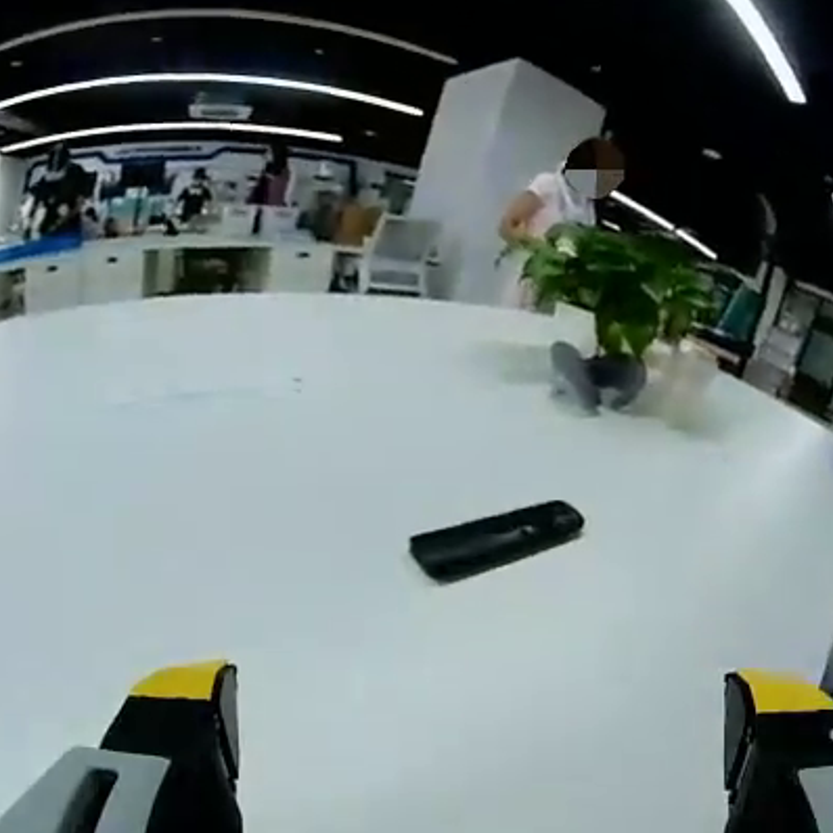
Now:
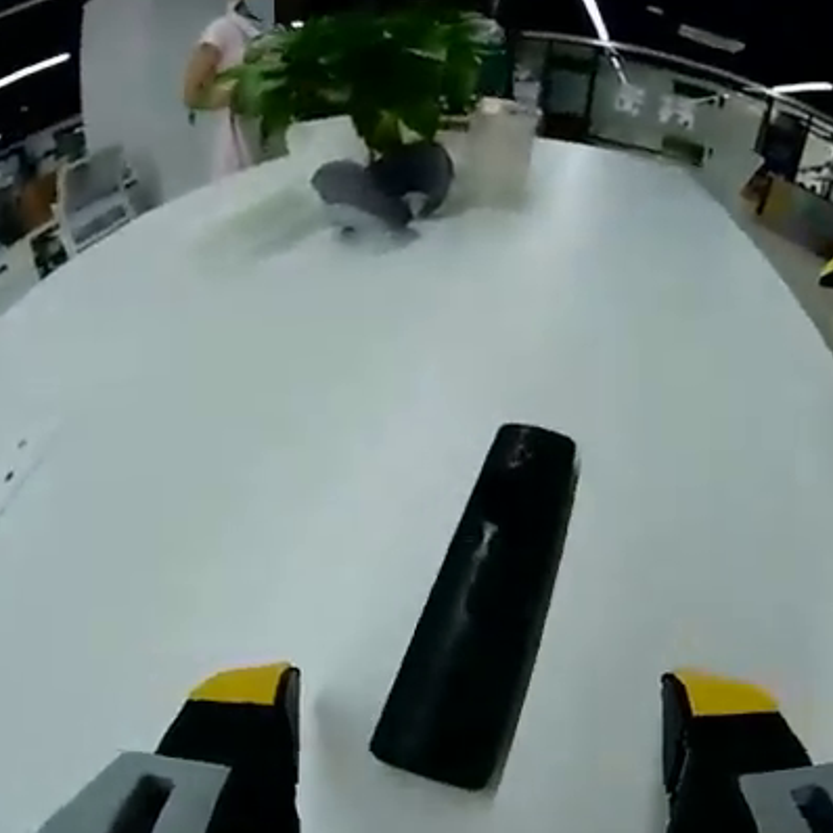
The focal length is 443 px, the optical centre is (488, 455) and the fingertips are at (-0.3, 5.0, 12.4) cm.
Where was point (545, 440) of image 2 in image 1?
[574, 517]
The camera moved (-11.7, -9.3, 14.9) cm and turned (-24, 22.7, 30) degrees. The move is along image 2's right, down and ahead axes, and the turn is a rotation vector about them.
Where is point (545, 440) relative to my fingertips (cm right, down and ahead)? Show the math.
In image 1: (574, 517)
Lens distortion: small
Corrected for the turn = (574, 517) rotated by (24, -22.7, -30) degrees = (371, 327)
Disparity in x = 371 - 545 = -174 px
Pixels from centre = 371 - 488 = -117 px
Depth = (focal length * move right - pixels from centre * move ahead) / disparity = (443 * (-11.7) - (-117) * 14.9) / (-174) = (-5183.1 - (-1743.3)) / (-174) = -3439.8 / (-174) = 19.8 cm
Right of the camera = (x - centre x) * depth / focal length = (545 - 488) * 19.8 / 443 = 2.5 cm
Down from the camera = (y - centre y) * depth / focal length = (440 - 455) * 19.8 / 443 = -0.7 cm
Offset = (right, down, depth) - fingertips = (2.5, -0.7, 19.8) - (-0.3, 5.0, 12.4) = (2.8, -5.7, 7.4) cm
Between the fingers? no
